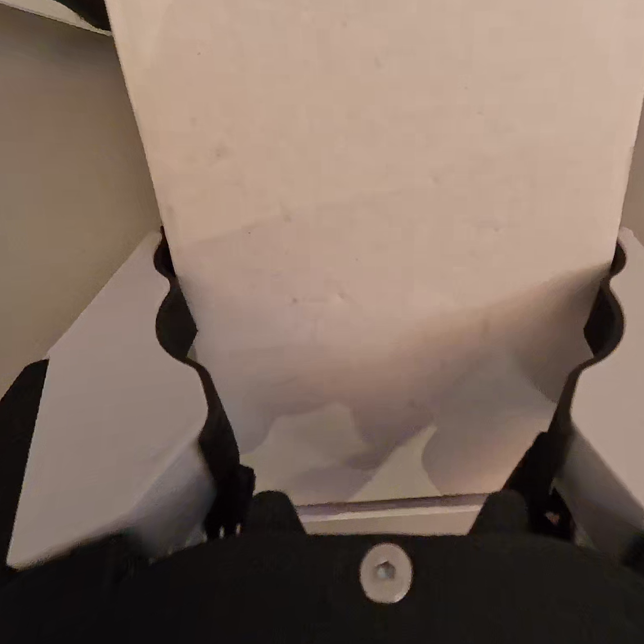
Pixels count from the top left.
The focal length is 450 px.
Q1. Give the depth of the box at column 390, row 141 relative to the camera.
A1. Approx. 3.5 inches.

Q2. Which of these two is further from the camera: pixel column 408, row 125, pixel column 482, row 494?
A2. Pixel column 482, row 494.

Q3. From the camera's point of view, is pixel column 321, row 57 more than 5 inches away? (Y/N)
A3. N.

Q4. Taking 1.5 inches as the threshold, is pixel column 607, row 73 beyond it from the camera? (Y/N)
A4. Y.

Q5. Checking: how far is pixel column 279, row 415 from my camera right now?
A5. Approx. 5.2 inches.

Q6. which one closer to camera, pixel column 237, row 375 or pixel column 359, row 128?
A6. Pixel column 359, row 128.

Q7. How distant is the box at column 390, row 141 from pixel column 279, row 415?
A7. Approx. 3.1 inches.

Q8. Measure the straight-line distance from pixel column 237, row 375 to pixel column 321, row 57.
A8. Approx. 3.2 inches.

